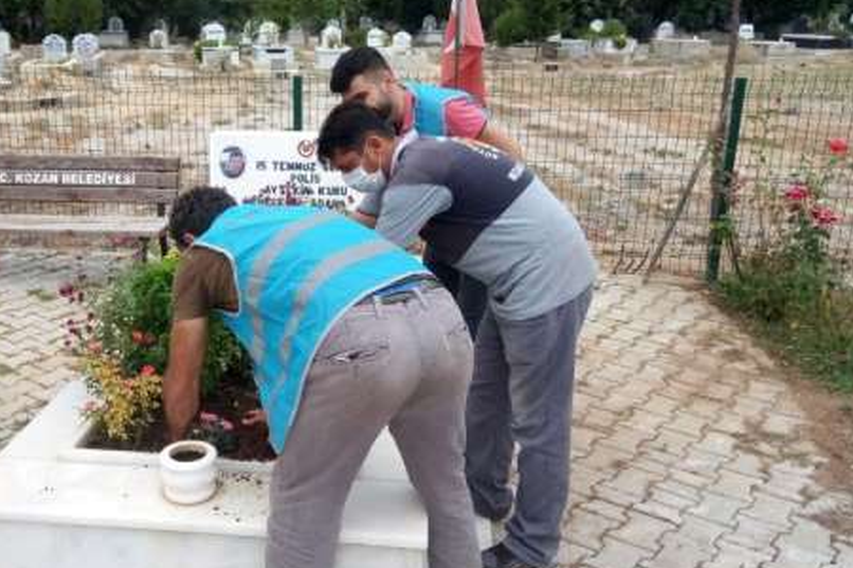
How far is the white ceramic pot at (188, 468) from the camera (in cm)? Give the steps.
Edges: (188, 439), (188, 505)
Real span ≈ 18.7 cm
Span in pixels = 505 - 439 = 66 px
Focal length ≈ 930 px
Depth = focal length × real span / span in pixels = 930 × 18.7 / 66 = 263.5 cm
